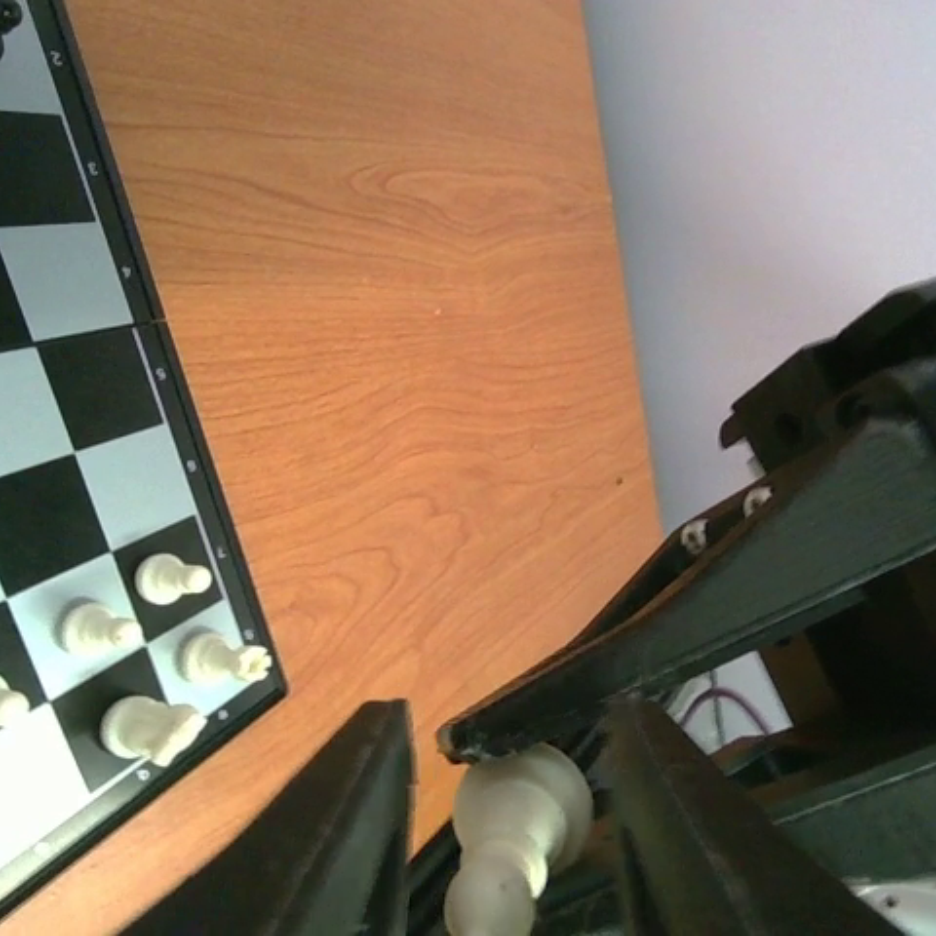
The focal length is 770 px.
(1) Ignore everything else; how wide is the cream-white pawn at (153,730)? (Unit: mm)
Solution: ~16 mm
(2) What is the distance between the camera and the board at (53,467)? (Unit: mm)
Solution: ~216 mm
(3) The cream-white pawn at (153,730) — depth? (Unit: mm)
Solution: ~217 mm
